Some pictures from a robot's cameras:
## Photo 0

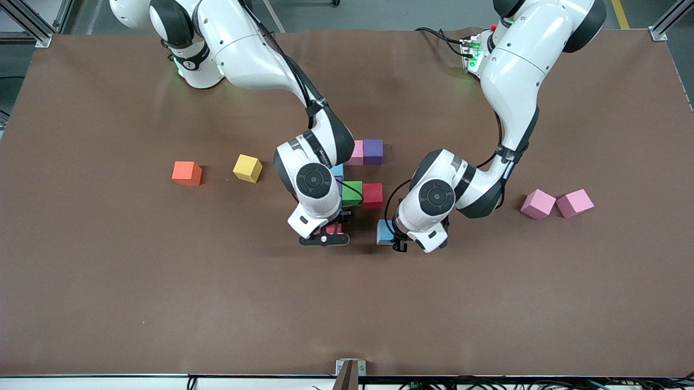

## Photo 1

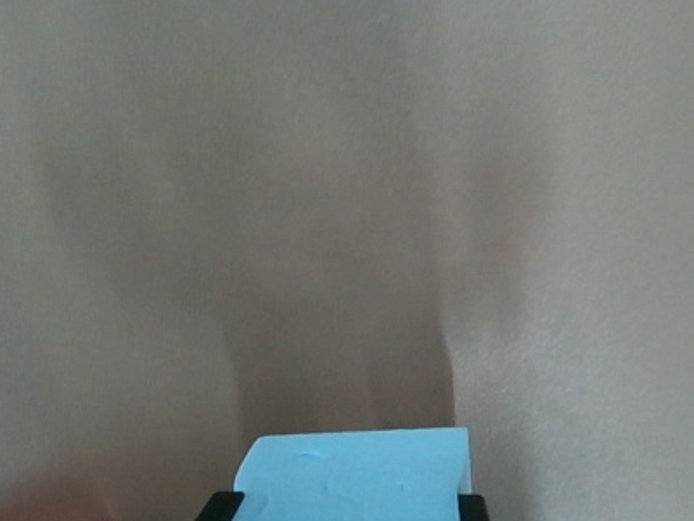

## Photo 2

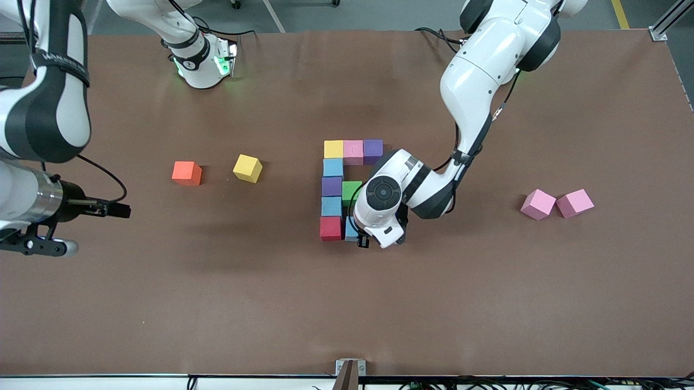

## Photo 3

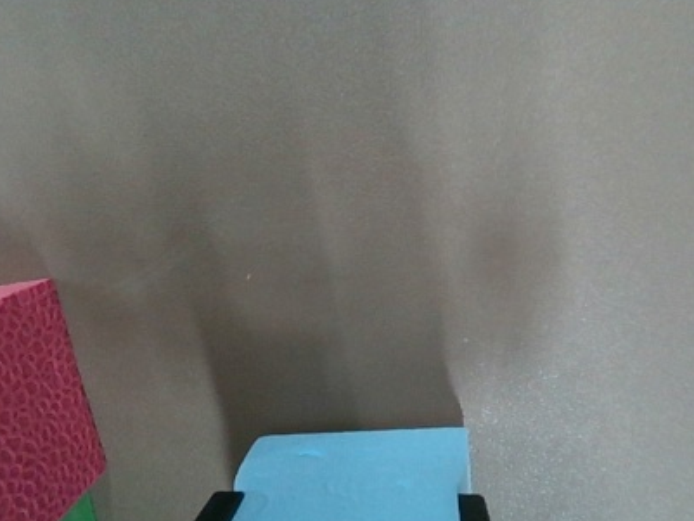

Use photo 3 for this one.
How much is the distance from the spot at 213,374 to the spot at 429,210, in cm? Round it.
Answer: Just about 8 centimeters.
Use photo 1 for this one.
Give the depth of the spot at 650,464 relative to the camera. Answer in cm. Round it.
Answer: 20 centimeters.
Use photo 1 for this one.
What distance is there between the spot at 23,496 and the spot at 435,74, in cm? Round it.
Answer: Around 19 centimeters.
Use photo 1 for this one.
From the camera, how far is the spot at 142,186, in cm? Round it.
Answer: It's about 20 centimeters away.
